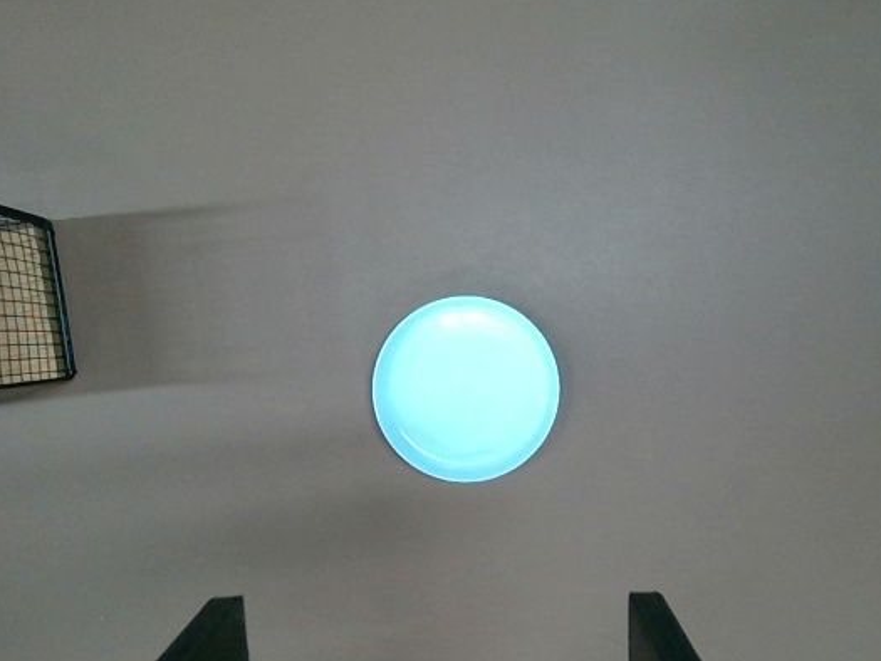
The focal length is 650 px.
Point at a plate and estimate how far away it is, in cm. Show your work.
Pixel: (469, 390)
Edge pixels: (371, 389), (559, 389)
Apparent size = 559 - 371 = 188 px
True size ≈ 18.8 cm
Distance = focal length * true size / apparent size = 650 * 18.8 / 188 = 65.0 cm
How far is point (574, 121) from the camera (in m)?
0.640
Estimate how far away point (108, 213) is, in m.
0.632
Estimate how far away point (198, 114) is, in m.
0.628
